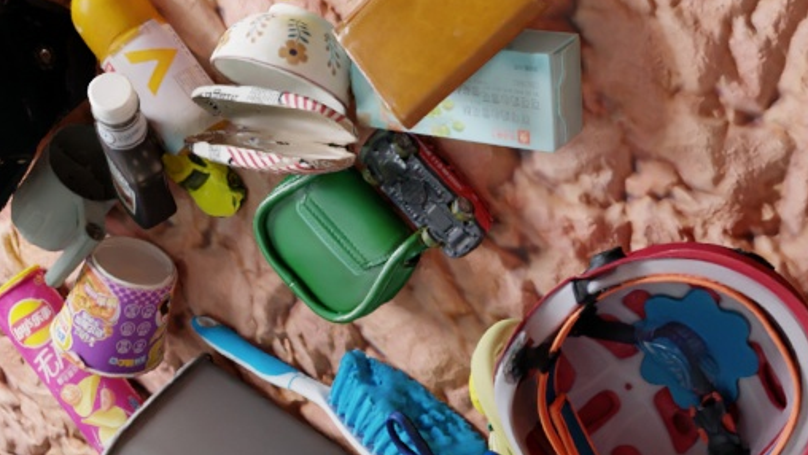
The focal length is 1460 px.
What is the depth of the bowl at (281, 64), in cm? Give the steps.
Edge pixels: (210, 56), (352, 96)
Real size ~ 11.4 cm
Size in the image = sqrt((352 - 210)**2 + (96 - 56)**2) = 148 px
Distance from the camera = focal length * real size / size in the image = 1460 * 11.4 / 148 = 112.5 cm
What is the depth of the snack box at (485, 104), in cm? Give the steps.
Edge pixels: (352, 90), (581, 90)
Real size ~ 16.9 cm
Size in the image = 581 - 352 = 229 px
Distance from the camera = focal length * real size / size in the image = 1460 * 16.9 / 229 = 107.7 cm
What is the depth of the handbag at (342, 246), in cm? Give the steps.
Edge pixels: (274, 188), (393, 298)
Real size ~ 13.3 cm
Size in the image = sqrt((393 - 274)**2 + (298 - 188)**2) = 162 px
Distance from the camera = focal length * real size / size in the image = 1460 * 13.3 / 162 = 119.9 cm
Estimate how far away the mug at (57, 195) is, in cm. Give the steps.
Edge pixels: (87, 122), (53, 287)
Real size ~ 15.4 cm
Size in the image = sqrt((87 - 53)**2 + (287 - 122)**2) = 168 px
Distance from the camera = focal length * real size / size in the image = 1460 * 15.4 / 168 = 133.8 cm
